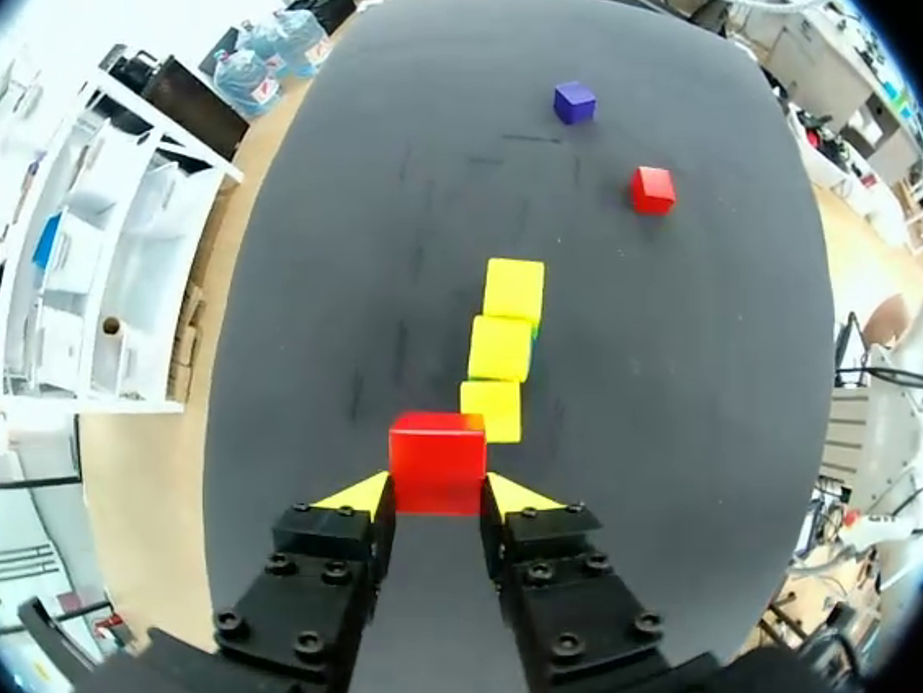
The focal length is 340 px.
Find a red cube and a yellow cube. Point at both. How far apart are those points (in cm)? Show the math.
Red cube: pixel (438, 450), depth ≈ 10.6 cm
Yellow cube: pixel (492, 401), depth ≈ 16.9 cm
Gap in the image plane ≈ 2.8 cm
Depth gap = 16.9 - 10.6 = 6.3 cm
Total distance = sqrt(gap in the image plane^2 + depth gap^2) = sqrt(2.8^2 + 6.3^2) = 6.9 cm
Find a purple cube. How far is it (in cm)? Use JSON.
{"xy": [575, 102], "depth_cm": 23.7}
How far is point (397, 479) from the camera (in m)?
0.107
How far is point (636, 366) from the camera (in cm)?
23.5
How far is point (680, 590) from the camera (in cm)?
19.4
